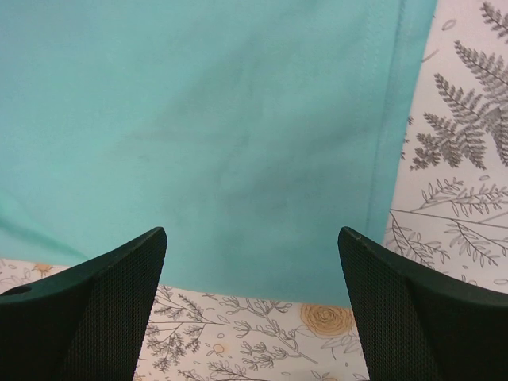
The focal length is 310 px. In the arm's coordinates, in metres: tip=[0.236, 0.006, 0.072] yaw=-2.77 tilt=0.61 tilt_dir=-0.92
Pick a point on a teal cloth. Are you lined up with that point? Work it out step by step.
Teal cloth: at (238, 118)
Where the gripper would land, going straight down: (270, 196)
Offset right in the image ≈ -0.021 m
Offset up in the image ≈ 0.050 m
Image right, in the arm's axes = (cos(yaw), sin(yaw)) = (cos(-2.77), sin(-2.77)) = (-0.932, -0.363)
Image up, in the arm's axes = (-sin(yaw), cos(yaw)) = (0.363, -0.932)
Move = offset right × image right + offset up × image up = -0.021 × (-0.932, -0.363) + 0.050 × (0.363, -0.932) = (0.038, -0.039) m
New position = tip + move = (0.236, 0.006) + (0.038, -0.039) = (0.274, -0.033) m
Distance to move = √(0.038² + (-0.039)²) = 0.054 m
Lined up (within 0.02 m)? 0.054 ≥ 0.02, so no
